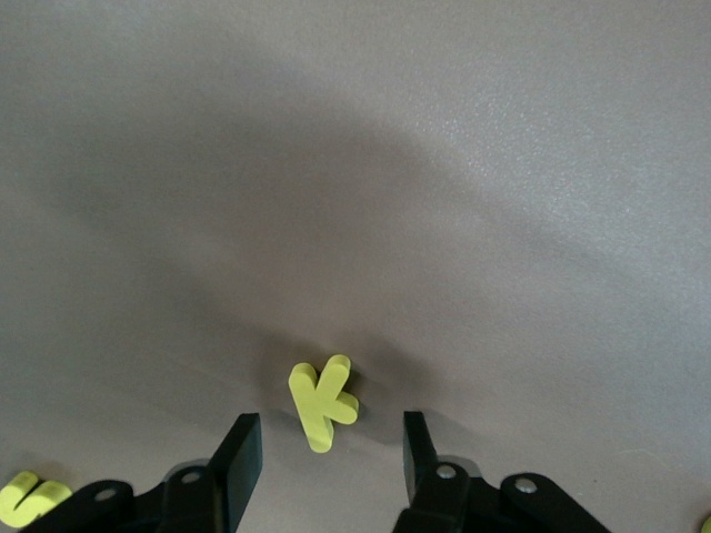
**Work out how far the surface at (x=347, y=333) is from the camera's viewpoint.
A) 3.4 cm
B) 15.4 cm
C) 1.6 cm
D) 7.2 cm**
B

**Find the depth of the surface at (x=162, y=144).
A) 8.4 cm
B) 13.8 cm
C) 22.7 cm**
B

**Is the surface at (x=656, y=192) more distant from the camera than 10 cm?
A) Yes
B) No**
A

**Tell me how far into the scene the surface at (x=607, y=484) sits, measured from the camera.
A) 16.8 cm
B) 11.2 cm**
A

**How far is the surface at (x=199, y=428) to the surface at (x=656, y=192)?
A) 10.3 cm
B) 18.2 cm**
B

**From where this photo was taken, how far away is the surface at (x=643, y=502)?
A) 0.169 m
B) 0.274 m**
A

